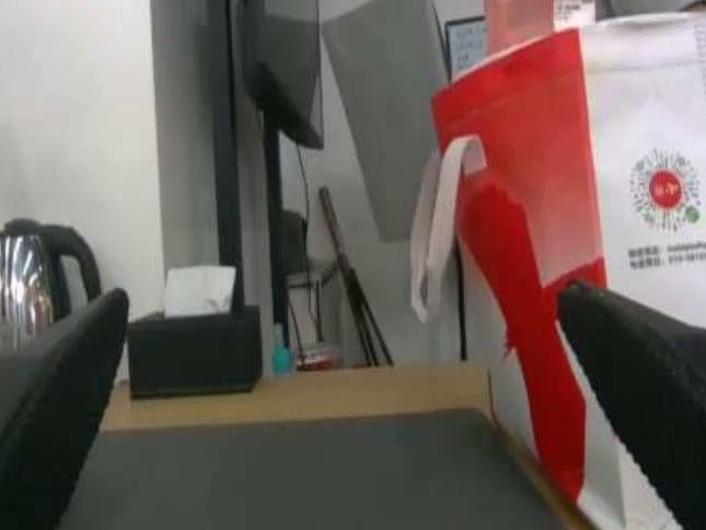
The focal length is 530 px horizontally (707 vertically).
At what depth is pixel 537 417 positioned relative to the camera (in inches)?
17.60

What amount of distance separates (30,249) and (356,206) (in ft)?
8.265

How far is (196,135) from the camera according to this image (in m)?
1.110

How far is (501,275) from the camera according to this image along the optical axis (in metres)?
0.458

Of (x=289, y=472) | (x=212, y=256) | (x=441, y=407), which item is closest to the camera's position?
(x=289, y=472)

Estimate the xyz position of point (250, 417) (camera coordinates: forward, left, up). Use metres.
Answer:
(0.715, 0.139, -0.156)

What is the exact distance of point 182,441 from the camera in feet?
2.108

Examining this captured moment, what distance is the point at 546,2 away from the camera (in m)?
0.449

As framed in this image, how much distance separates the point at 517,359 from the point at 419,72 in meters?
1.349

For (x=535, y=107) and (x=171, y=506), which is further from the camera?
(x=171, y=506)

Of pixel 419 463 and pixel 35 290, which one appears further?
pixel 35 290

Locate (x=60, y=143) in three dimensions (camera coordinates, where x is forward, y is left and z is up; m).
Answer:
(0.942, 0.543, 0.168)

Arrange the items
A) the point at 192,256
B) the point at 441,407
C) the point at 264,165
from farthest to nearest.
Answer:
the point at 264,165, the point at 192,256, the point at 441,407

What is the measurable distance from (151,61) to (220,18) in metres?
0.167

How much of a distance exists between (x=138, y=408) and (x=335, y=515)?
455 mm

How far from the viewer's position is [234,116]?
41.82 inches

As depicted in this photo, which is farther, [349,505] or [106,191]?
[106,191]

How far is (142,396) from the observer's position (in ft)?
2.739

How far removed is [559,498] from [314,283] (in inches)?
66.30

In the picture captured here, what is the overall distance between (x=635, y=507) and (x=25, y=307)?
2.766 ft

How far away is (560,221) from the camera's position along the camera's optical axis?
411 mm

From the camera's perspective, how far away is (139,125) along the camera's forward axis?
93.3cm

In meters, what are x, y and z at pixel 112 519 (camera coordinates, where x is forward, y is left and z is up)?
(0.464, 0.216, -0.172)
